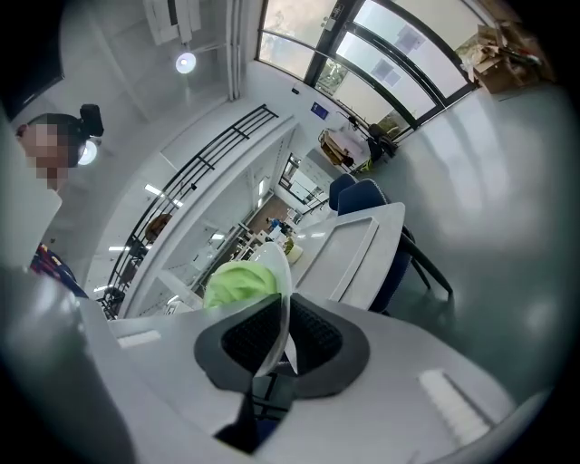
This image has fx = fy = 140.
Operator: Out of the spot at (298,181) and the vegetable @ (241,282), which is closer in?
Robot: It's the vegetable @ (241,282).
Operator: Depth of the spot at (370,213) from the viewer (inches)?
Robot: Close to 21.3 inches.
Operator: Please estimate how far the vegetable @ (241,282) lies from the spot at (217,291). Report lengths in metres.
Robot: Estimated: 0.026 metres.
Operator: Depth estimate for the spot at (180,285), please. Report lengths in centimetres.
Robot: Depth: 259.3 centimetres.
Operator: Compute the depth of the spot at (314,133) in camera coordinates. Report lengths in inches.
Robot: Roughly 140.7 inches.
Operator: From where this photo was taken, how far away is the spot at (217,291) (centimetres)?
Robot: About 10.9 centimetres.
